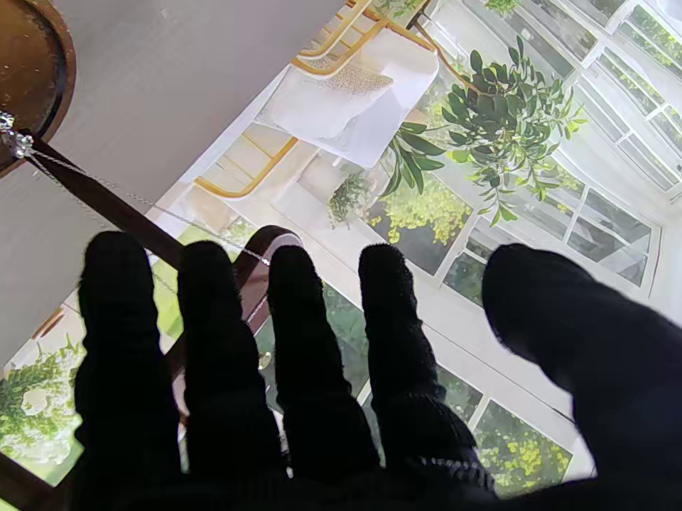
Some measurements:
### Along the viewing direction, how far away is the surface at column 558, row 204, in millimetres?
Around 887 millimetres.

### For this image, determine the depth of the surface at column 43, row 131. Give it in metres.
Around 0.226 metres.

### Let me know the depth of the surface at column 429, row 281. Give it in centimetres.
Around 77.1 centimetres.

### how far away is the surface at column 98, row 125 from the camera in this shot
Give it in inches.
Around 11.6 inches.

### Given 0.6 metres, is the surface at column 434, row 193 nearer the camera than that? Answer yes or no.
No.

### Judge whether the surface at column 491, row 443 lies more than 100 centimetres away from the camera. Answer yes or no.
No.

